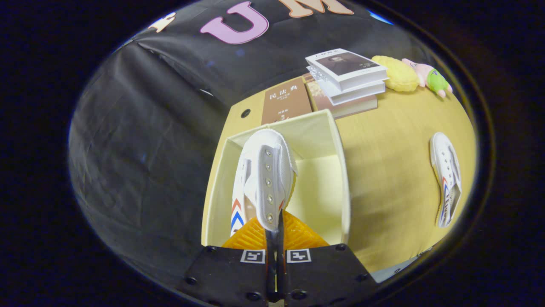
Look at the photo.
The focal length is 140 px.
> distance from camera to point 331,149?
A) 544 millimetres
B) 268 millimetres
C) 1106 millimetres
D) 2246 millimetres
B
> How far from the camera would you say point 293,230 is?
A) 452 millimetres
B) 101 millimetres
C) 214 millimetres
B
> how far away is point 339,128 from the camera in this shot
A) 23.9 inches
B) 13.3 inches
B
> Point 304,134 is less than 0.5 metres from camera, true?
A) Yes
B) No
A
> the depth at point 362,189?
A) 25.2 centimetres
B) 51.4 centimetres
A
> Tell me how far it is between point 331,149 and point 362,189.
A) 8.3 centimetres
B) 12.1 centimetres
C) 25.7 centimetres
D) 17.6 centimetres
B
